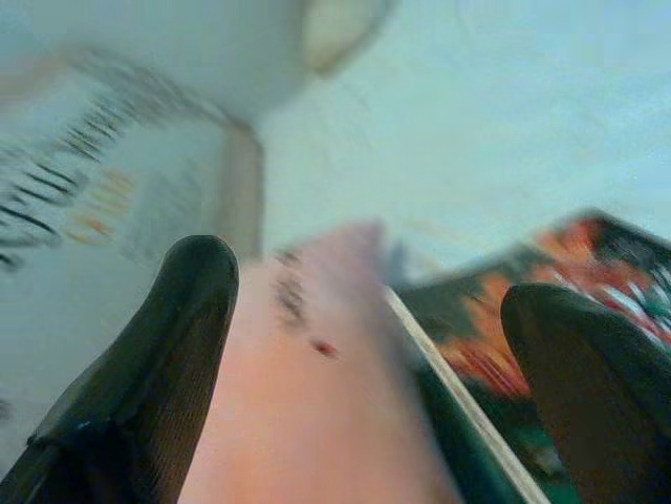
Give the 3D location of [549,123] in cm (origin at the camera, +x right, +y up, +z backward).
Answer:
(17.5, 10.9, -35.4)

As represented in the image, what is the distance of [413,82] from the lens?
1.989ft

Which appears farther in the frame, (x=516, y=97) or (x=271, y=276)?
(x=516, y=97)

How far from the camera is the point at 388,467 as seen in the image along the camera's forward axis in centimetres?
17.6

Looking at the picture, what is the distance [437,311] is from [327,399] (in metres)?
0.078

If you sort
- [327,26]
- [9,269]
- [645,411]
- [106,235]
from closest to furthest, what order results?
[645,411], [9,269], [106,235], [327,26]

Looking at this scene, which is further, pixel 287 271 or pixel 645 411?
pixel 287 271

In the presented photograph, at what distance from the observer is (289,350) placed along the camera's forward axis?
22.4 cm

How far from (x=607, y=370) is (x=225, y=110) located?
39.80 inches

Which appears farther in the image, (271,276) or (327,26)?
(327,26)

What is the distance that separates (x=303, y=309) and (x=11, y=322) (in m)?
0.299

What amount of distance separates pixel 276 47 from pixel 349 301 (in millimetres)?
860

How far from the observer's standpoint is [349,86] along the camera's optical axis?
81.4 centimetres

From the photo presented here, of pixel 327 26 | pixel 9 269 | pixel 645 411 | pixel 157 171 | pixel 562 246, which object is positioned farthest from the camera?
pixel 327 26

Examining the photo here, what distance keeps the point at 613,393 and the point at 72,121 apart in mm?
730

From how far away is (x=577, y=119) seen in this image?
1.094ft

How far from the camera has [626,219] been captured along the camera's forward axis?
0.841 feet

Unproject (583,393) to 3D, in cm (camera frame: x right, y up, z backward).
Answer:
(4.3, -2.5, -7.5)

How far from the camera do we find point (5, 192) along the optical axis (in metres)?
0.469

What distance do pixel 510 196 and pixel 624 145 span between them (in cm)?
8.3

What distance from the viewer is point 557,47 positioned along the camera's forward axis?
404mm

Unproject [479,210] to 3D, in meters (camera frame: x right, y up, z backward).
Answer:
(0.117, 0.037, -0.359)

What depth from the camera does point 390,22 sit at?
828mm
